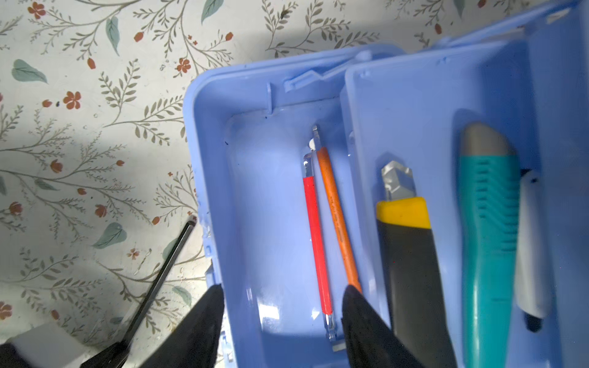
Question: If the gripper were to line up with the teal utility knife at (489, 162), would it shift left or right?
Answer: Right.

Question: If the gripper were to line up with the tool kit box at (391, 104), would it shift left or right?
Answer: Right.

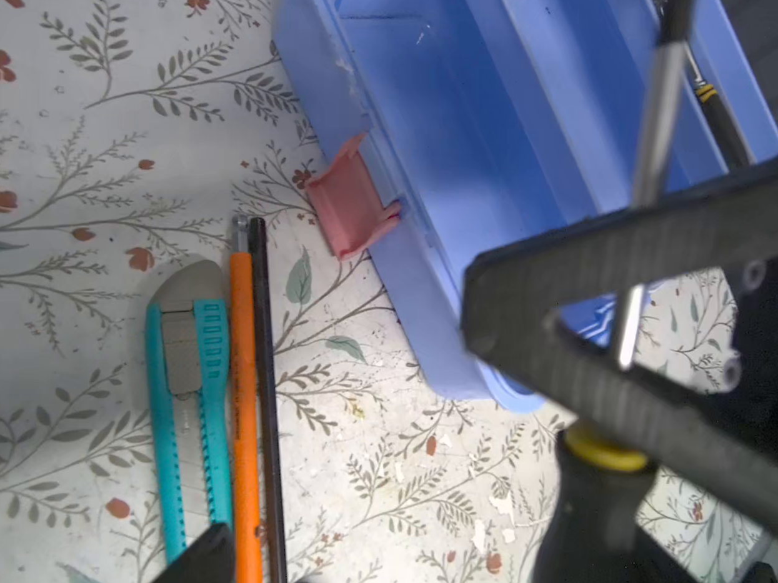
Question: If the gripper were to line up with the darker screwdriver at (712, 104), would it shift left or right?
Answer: Right.

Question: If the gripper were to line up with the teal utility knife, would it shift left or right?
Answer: Left.

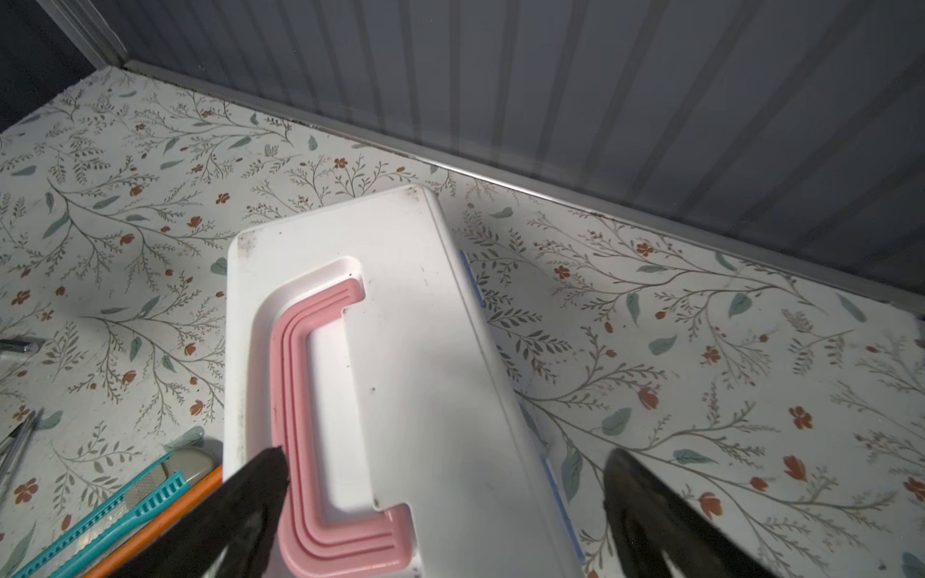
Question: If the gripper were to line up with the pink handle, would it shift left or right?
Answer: Left.

